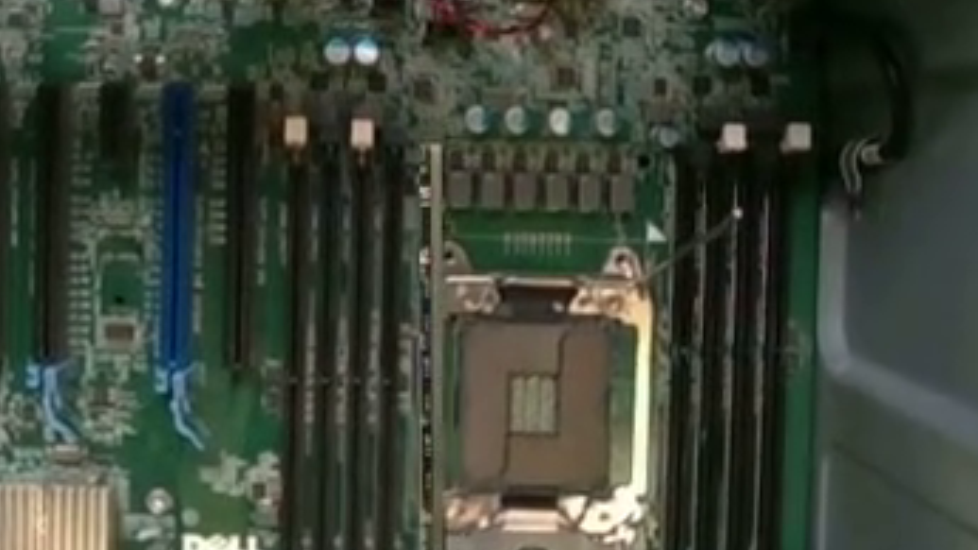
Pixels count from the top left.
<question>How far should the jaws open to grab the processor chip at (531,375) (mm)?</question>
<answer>48</answer>
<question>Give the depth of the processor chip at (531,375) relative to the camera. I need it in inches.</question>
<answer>14.3</answer>
